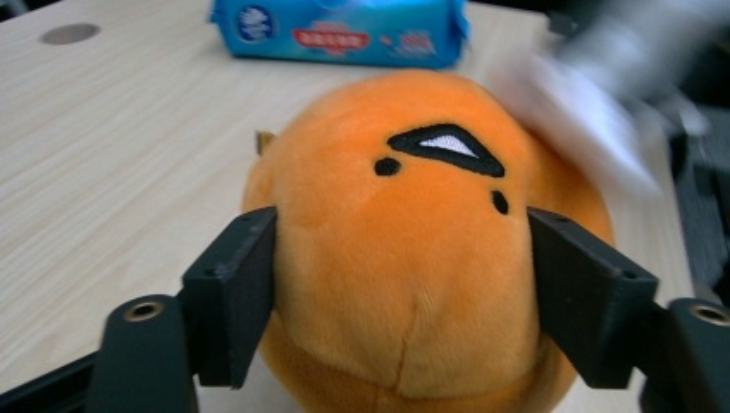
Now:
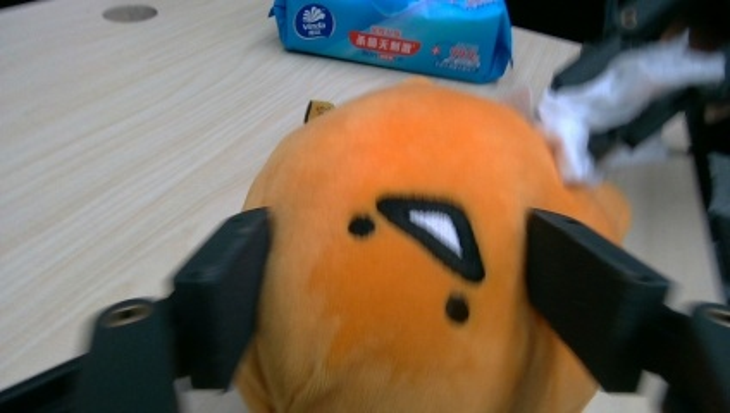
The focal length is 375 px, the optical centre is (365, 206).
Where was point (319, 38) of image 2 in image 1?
[264, 41]
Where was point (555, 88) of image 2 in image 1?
moved
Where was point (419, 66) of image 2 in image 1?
[372, 58]
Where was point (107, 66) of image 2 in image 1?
[43, 95]
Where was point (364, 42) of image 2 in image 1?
[310, 39]
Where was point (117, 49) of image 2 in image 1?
[55, 74]
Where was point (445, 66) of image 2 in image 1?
[398, 55]
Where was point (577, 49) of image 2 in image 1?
[542, 19]
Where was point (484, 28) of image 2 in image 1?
[433, 11]
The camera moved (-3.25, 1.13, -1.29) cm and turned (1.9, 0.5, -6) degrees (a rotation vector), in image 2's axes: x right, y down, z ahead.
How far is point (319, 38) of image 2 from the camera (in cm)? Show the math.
In image 1: (264, 41)
Lens distortion: small
Corrected for the turn = (264, 41) rotated by (-1.9, -0.5, 6) degrees = (279, 46)
Disparity in x = 279 - 319 = -40 px
Pixels from centre = 279 - 365 = -86 px
Depth = (focal length * move right - pixels from centre * move ahead) / disparity = (375 * (-3.25) - (-86) * (-1.29)) / (-40) = (-1218.75 - 110.94) / (-40) = -1329.69 / (-40) = 33.2 cm
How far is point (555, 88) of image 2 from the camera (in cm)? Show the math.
In image 1: it moved, so can't triangulate
Depth by eye: about 13.3 cm
